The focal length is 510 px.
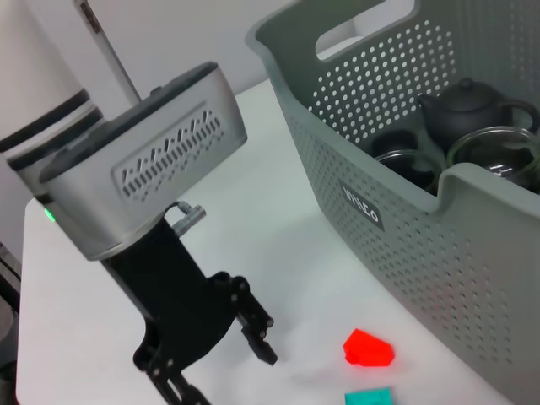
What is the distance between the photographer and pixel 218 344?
0.44 m

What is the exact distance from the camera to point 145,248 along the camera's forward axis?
0.28 m

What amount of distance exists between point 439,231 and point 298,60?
267 mm

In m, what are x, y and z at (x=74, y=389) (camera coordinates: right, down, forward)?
(-0.178, 0.164, 0.459)

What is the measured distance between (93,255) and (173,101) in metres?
0.09

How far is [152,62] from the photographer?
0.76 metres

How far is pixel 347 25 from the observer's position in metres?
0.86

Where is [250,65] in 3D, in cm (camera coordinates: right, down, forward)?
(-3.9, -22.2, 81.1)

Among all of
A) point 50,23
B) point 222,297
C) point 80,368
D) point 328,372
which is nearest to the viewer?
point 222,297

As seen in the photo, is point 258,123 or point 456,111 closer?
point 456,111

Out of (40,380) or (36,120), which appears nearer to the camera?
(36,120)

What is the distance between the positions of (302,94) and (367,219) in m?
0.19

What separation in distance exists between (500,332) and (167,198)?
19.0cm

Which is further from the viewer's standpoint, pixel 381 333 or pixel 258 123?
pixel 258 123

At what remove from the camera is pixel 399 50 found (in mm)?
529

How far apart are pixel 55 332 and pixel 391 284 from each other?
34.9cm

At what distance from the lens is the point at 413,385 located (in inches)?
13.94

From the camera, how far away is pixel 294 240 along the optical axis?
1.657ft

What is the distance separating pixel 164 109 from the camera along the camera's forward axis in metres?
0.24

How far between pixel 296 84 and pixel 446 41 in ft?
0.59

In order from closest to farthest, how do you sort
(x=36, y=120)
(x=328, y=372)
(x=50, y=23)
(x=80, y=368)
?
(x=36, y=120)
(x=328, y=372)
(x=80, y=368)
(x=50, y=23)

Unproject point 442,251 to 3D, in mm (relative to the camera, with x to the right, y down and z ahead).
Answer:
(93, 26, 286)

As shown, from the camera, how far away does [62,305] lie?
0.56 meters
